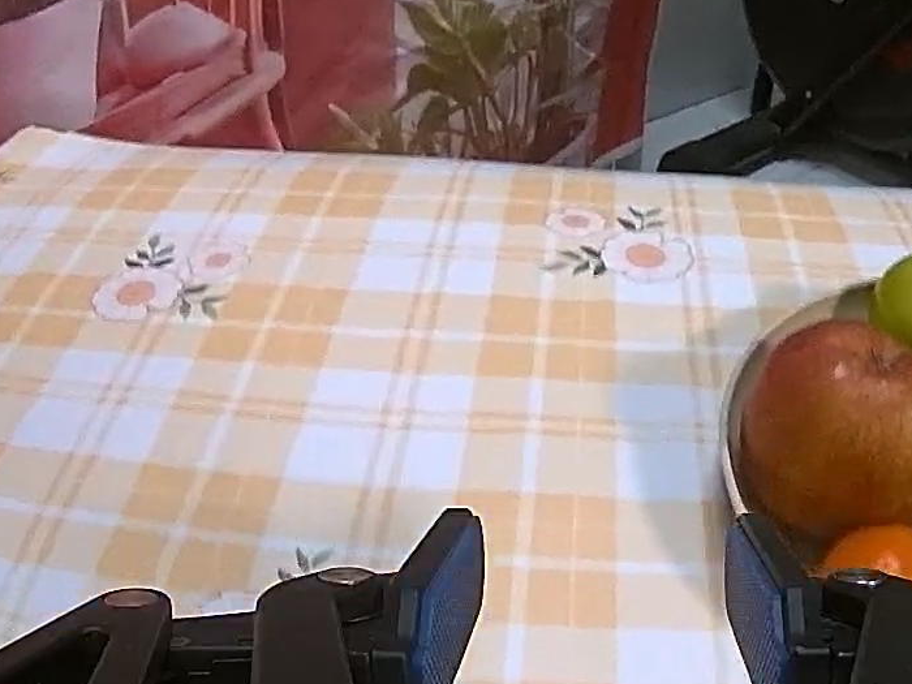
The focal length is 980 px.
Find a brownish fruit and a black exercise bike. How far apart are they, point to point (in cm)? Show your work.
Brownish fruit: pixel (854, 424), depth ~ 24.9 cm
Black exercise bike: pixel (890, 12), depth ~ 129.5 cm
Difference across the image ~ 56.4 cm
Depth difference = 129.5 - 24.9 = 104.6 cm
Straight-line distance = sqrt(difference across the image**2 + depth difference**2) = sqrt(56.4**2 + 104.6**2) = 118.8 cm
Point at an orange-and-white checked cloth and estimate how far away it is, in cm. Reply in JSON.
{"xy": [202, 377], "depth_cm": 33.1}
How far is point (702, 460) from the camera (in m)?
0.311
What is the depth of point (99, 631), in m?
0.090
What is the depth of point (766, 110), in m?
1.536
